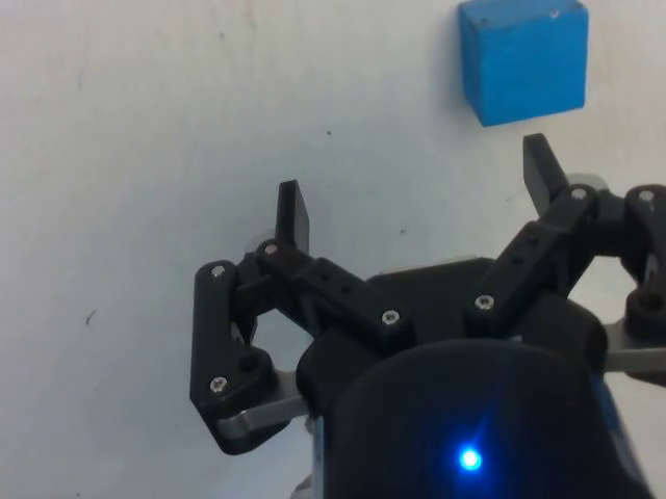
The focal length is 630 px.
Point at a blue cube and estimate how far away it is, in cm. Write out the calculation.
Position in the image: (523, 46)
Opposite edges: (462, 62), (586, 62)
Apparent size = 586 - 462 = 124 px
Actual size ~ 6.2 cm
Depth = focal length * actual size / apparent size = 630 * 6.2 / 124 = 31.5 cm
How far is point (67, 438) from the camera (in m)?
0.518
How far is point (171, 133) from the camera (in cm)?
36.5
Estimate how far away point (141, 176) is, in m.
0.380
